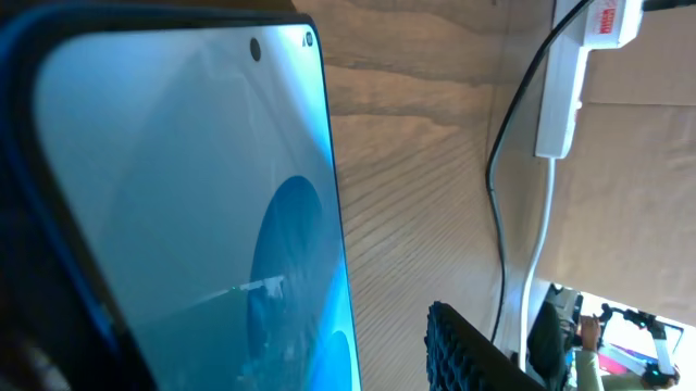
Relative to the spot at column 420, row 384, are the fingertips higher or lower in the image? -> Higher.
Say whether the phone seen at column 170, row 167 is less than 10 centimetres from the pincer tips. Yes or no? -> Yes.
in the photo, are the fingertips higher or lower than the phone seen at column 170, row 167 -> Lower.
